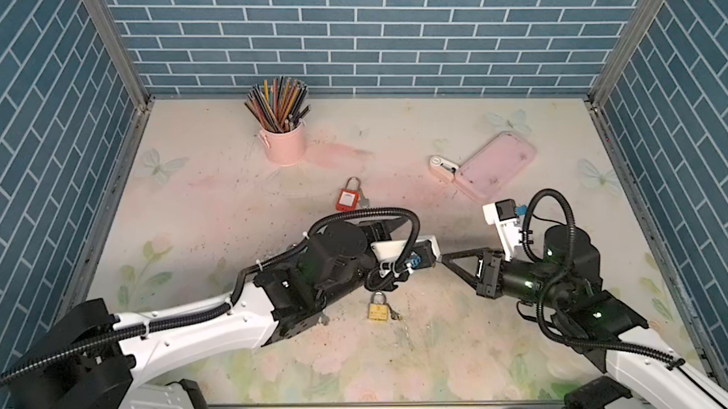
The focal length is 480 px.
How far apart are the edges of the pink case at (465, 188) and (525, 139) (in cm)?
20.6
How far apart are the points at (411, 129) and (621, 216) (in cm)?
49.7
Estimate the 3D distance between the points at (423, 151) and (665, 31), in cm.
57.3
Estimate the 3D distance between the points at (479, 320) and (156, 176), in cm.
74.6
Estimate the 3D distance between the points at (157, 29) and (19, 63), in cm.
34.5
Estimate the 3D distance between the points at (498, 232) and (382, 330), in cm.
29.7
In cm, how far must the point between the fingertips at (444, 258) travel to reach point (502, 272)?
10.3
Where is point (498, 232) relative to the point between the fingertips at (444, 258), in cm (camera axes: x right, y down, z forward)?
7.1, -5.3, -5.5
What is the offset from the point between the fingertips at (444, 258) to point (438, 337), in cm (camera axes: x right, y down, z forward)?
0.4, 16.0, 7.7
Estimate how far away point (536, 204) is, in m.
0.700
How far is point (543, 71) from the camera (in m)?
1.219
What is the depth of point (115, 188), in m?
1.114
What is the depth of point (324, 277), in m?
0.598
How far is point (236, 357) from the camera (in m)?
0.832
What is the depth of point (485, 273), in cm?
72.6
